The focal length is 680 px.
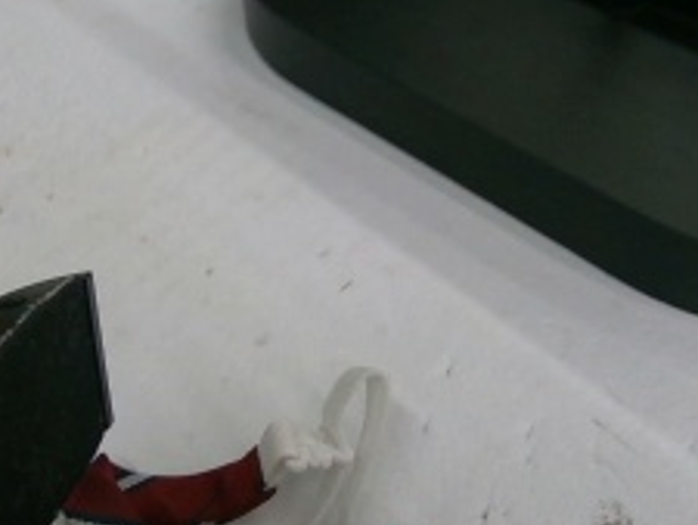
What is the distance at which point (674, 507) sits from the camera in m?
0.17

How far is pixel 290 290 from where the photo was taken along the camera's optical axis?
0.700 feet

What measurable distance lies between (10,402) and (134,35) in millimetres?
261

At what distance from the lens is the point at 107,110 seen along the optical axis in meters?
0.27

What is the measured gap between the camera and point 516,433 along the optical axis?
184 millimetres

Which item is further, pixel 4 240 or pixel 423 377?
pixel 4 240

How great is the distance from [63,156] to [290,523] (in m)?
0.16

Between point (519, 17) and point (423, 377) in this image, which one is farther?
point (519, 17)

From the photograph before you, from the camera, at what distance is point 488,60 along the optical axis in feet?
0.94

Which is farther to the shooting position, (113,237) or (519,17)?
(519,17)

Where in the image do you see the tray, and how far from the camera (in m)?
(501, 194), 0.229 m

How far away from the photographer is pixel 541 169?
0.21 meters

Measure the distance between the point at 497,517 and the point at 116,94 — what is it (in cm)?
21.2

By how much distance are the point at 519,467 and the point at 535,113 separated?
14.6cm

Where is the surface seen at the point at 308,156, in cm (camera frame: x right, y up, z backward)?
(-1.5, 3.9, -25.0)

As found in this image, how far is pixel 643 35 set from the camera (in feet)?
0.98

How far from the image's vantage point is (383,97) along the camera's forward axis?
238 mm

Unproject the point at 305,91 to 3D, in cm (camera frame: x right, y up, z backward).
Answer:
(-1.7, 6.8, -27.0)
